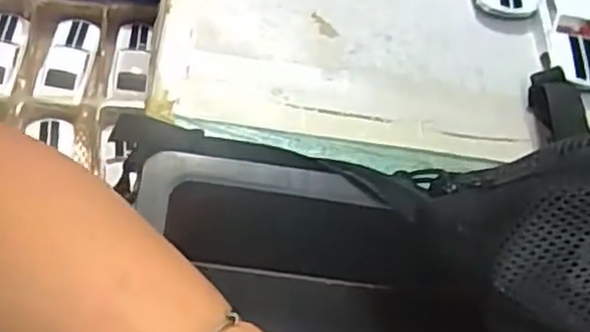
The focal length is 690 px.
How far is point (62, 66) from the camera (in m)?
0.786
